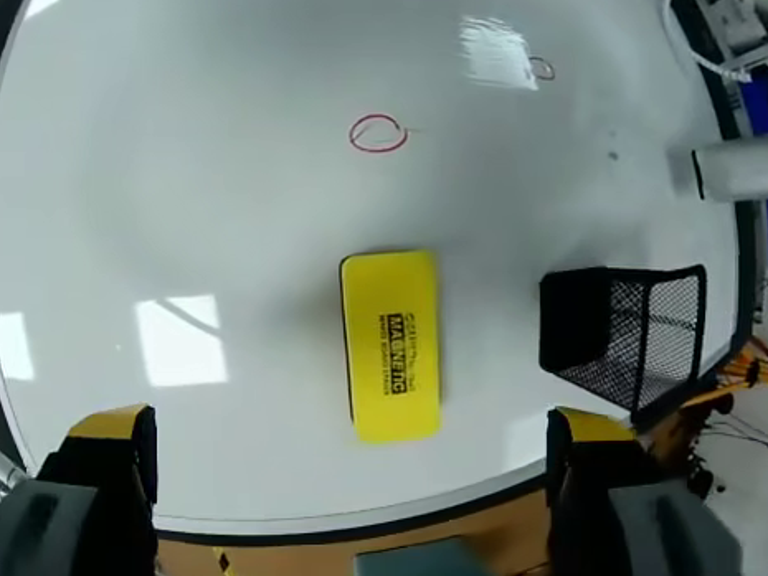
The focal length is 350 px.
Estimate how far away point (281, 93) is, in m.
0.198
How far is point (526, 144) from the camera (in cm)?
21.4
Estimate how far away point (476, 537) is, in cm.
22.6
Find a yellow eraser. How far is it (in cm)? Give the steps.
Location: (388, 288)
Edge pixels: (348, 349), (437, 344)
Size in pixels = √((437 - 348)² + (349 - 344)²) = 89 px
Real size ≈ 4.8 cm
Depth = focal length · real size / size in pixels = 350 · 4.8 / 89 = 18.9 cm
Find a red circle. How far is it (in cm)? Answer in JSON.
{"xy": [355, 131], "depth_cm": 20.3}
